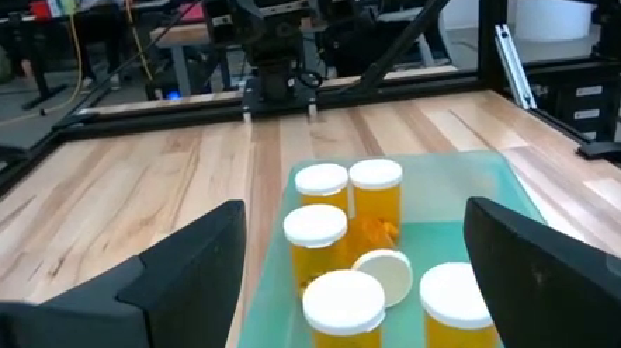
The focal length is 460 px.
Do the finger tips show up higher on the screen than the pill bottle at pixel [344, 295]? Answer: yes
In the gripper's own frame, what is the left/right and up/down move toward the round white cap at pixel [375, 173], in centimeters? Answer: 3.8 to the right and 10.4 down
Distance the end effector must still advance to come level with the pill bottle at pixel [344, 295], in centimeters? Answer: 11.3
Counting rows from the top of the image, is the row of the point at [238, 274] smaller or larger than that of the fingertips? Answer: larger
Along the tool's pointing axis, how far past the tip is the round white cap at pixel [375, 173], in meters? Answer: 0.263
